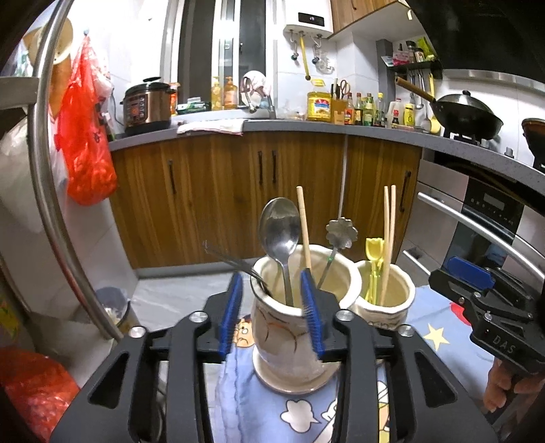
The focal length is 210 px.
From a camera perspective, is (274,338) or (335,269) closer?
(274,338)

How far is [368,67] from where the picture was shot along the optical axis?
1.043m

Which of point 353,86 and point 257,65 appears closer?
point 353,86

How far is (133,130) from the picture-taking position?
771 millimetres

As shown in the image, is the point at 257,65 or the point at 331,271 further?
the point at 257,65

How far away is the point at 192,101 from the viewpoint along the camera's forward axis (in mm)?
1213

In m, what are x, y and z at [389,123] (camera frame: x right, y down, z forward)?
(0.726, -0.635, 1.059)

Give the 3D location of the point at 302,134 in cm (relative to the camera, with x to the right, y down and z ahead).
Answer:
(13.4, -41.9, 90.3)

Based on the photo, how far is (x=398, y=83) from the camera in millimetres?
501

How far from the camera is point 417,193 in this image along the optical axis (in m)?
0.573

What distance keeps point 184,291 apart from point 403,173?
114.1 cm

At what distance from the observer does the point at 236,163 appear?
0.894m

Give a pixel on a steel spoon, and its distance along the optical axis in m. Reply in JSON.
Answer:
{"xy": [279, 225], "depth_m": 0.159}

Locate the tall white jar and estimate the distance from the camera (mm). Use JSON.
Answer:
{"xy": [283, 341], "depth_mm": 136}

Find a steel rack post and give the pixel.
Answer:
[51, 170]

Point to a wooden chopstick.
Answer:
(304, 228)

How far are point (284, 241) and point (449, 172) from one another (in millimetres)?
587

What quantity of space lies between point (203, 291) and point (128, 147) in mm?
804

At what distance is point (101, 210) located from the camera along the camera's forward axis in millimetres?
720

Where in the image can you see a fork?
(235, 264)

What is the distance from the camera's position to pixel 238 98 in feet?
4.194

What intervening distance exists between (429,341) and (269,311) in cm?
27.8

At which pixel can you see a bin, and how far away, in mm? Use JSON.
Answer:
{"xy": [112, 303], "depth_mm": 588}
